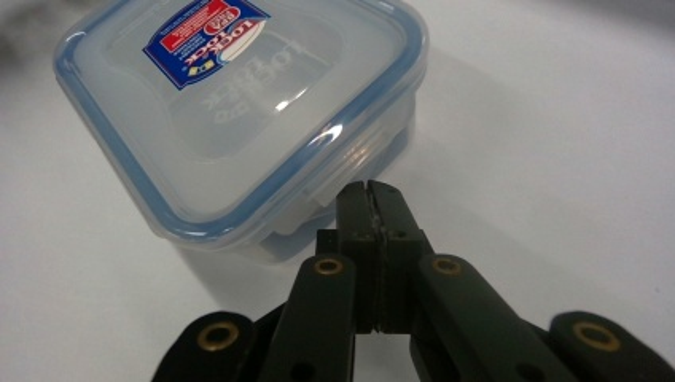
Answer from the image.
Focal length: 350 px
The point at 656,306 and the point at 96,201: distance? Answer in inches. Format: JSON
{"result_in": 8.5}

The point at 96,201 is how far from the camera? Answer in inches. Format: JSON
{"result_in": 6.4}

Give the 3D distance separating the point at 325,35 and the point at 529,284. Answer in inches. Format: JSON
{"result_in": 3.9}

